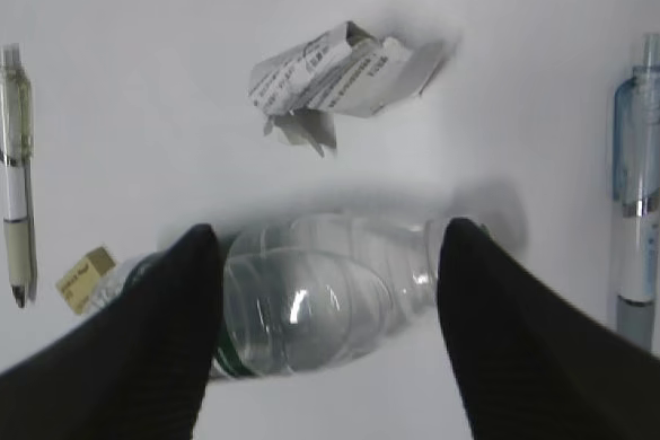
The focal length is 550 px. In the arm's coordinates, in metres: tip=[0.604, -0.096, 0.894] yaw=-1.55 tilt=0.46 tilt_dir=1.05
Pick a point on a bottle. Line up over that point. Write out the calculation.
Bottle: pixel (319, 287)
Going straight down, the gripper lands at: (433, 159)
Error right in the image ~ -0.031 m
Error up in the image ~ -0.039 m
Image right, in the arm's axes = (cos(yaw), sin(yaw)) = (cos(-1.55), sin(-1.55)) = (0.021, -1.000)
Image up, in the arm's axes = (-sin(yaw), cos(yaw)) = (1.000, 0.021)
Move = error right * image right + error up * image up = -0.031 * (0.021, -1.000) + (-0.039) * (1.000, 0.021) = (-0.040, 0.030) m
Target = tip + move = (0.604, -0.096) + (-0.040, 0.030) = (0.564, -0.066) m
Length of the move = sqrt((-0.040)**2 + 0.030**2) = 0.050 m
Already lined up (within 0.02 m)? 0.050 >= 0.02, so no
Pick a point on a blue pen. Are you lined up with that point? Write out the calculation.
Blue pen: pixel (641, 96)
Going straight down, the gripper lands at: (433, 159)
Error right in the image ~ 0.070 m
Error up in the image ~ 0.029 m
Image right, in the arm's axes = (cos(yaw), sin(yaw)) = (cos(-1.55), sin(-1.55)) = (0.021, -1.000)
Image up, in the arm's axes = (-sin(yaw), cos(yaw)) = (1.000, 0.021)
Move = error right * image right + error up * image up = 0.070 * (0.021, -1.000) + 0.029 * (1.000, 0.021) = (0.030, -0.069) m
Target = tip + move = (0.604, -0.096) + (0.030, -0.069) = (0.634, -0.165) m
Length of the move = sqrt(0.030**2 + (-0.069)**2) = 0.075 m
Lined up (within 0.02 m)? 0.075 >= 0.02, so no
